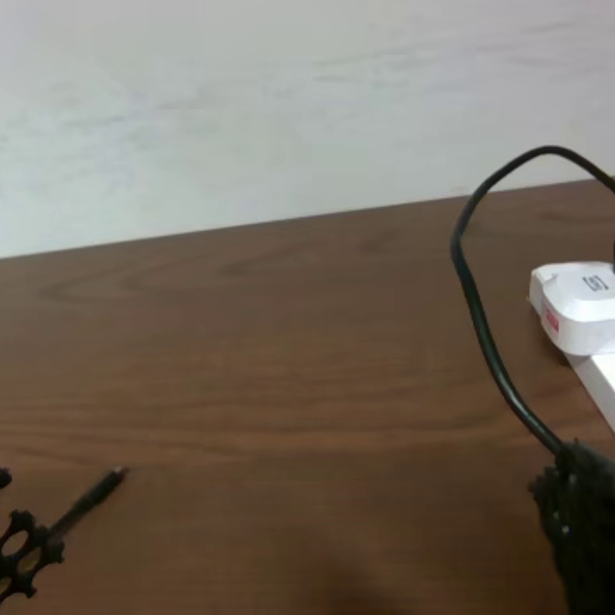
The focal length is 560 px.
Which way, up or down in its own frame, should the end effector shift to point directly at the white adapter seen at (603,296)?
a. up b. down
b

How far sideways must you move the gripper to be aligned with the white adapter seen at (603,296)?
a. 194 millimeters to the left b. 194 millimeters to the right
b

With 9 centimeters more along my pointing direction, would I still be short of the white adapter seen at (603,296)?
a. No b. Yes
b

